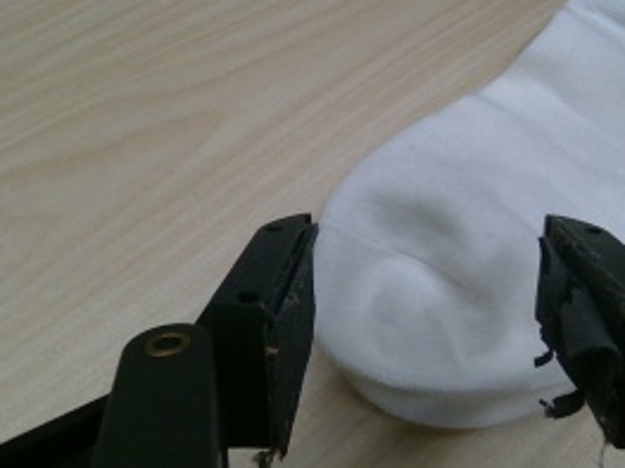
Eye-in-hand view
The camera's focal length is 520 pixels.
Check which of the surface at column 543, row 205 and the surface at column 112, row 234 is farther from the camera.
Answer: The surface at column 112, row 234
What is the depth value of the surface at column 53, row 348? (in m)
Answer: 0.134 meters
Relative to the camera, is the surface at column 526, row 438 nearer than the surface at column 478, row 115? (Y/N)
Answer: Y
